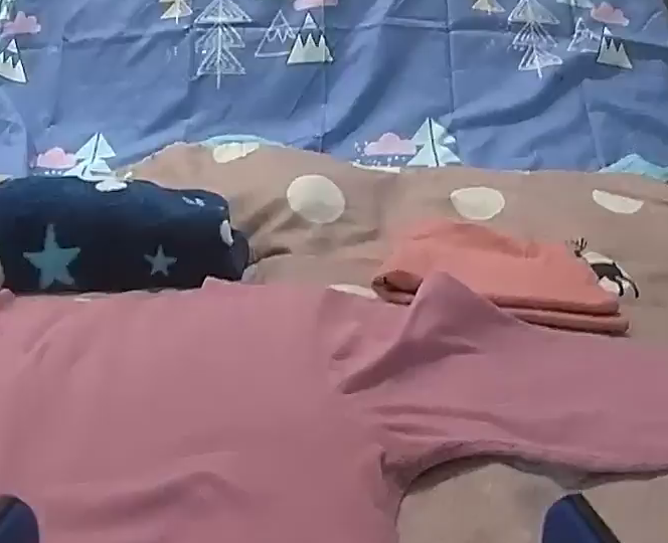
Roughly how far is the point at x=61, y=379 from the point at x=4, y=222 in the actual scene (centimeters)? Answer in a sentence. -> The distance from the point at x=61, y=379 to the point at x=4, y=222 is 20.5cm.
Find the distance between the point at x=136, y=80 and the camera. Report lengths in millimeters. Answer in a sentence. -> From where the picture was taken, the point at x=136, y=80 is about 1080mm away.
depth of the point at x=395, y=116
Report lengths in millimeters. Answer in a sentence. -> Along the camera's viewing axis, the point at x=395, y=116 is 1088mm out.
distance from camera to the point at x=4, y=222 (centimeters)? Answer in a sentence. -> The distance from the camera to the point at x=4, y=222 is 48.3cm.
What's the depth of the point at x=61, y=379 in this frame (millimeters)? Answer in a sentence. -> Looking through the camera, the point at x=61, y=379 is about 356mm away.
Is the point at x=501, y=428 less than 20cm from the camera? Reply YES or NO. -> NO
